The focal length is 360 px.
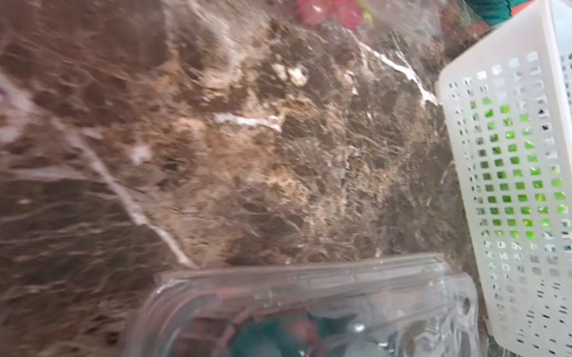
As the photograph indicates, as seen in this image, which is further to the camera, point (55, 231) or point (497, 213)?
point (497, 213)

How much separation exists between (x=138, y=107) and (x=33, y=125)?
0.120 ft

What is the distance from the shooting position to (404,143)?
0.974 feet

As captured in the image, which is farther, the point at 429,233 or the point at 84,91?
the point at 429,233

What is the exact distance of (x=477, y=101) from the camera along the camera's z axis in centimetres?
31.3

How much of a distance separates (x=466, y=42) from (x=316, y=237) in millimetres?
359

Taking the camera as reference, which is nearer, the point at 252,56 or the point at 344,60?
the point at 252,56

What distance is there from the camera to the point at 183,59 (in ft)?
0.55

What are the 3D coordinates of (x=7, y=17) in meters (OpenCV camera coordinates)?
(-0.092, -0.049, 0.127)

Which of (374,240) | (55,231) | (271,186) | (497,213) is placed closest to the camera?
(55,231)

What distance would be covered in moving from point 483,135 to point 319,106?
0.18 metres

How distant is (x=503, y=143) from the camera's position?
29.7 centimetres

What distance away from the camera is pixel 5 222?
117mm

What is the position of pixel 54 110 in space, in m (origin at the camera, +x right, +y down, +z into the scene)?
(-0.081, -0.022, 0.131)

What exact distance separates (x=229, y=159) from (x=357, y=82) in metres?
0.13

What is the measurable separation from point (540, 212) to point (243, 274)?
25.6cm

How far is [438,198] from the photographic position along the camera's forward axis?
324mm

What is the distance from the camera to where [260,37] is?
0.20m

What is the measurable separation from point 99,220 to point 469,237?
347 millimetres

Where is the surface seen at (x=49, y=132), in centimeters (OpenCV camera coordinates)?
(-8.1, -1.4, 12.9)

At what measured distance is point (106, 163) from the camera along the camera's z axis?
0.14 meters

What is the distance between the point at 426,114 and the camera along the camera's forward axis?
0.33 meters

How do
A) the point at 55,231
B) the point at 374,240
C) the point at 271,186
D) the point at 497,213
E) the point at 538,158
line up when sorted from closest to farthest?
the point at 55,231
the point at 271,186
the point at 374,240
the point at 538,158
the point at 497,213
